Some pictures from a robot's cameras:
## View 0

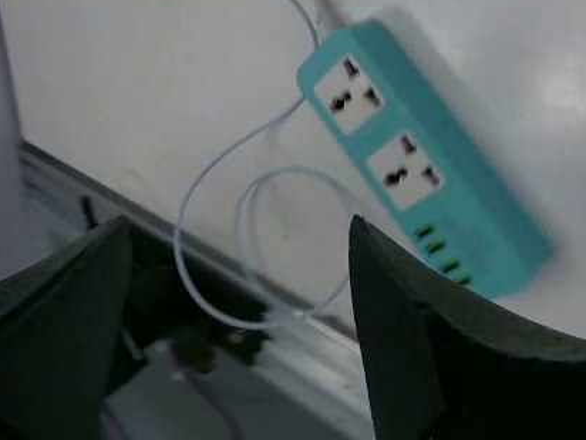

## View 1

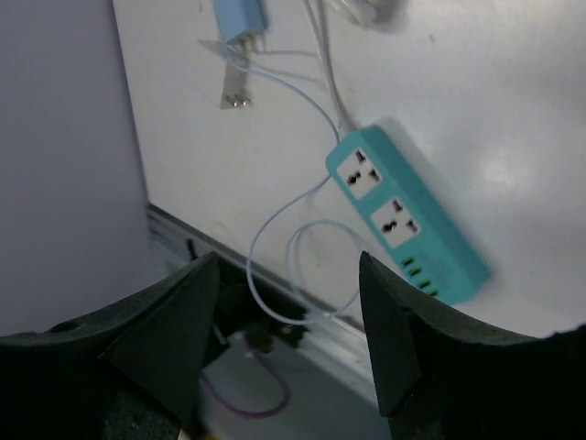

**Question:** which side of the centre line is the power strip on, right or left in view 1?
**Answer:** right

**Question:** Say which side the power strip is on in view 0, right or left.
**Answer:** right

